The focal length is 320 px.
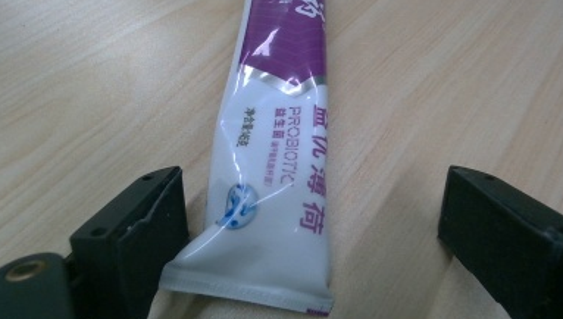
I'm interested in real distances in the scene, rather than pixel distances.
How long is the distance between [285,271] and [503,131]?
3.98 inches

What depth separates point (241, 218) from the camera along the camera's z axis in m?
0.084

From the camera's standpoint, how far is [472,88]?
133 mm

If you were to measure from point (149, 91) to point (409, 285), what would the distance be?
4.79 inches

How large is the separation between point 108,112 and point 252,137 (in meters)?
0.070

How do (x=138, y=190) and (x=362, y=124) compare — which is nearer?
(x=138, y=190)

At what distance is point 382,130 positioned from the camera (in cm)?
12.3

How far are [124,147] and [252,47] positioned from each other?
61mm

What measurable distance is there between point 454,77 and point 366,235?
82 mm

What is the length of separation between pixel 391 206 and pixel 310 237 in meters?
0.037

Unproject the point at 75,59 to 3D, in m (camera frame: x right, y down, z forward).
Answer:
(-0.092, -0.045, 0.143)

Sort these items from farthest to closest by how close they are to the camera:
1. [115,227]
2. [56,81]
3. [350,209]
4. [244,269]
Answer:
[56,81], [350,209], [244,269], [115,227]

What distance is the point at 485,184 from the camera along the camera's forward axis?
0.076 meters

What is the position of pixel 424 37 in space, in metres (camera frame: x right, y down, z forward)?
(0.066, -0.056, 0.147)

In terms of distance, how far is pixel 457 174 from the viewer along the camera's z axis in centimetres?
8.1

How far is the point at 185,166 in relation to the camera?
0.383 feet

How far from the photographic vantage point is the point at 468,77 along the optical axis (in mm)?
136

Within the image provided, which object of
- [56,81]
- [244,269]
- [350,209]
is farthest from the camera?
[56,81]

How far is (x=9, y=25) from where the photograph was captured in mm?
154

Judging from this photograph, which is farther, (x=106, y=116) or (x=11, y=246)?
(x=106, y=116)

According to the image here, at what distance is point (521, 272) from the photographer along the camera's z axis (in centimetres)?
6.3

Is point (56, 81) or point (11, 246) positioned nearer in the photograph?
point (11, 246)

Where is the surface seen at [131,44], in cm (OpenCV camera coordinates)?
(-6.9, -5.3, 14.7)
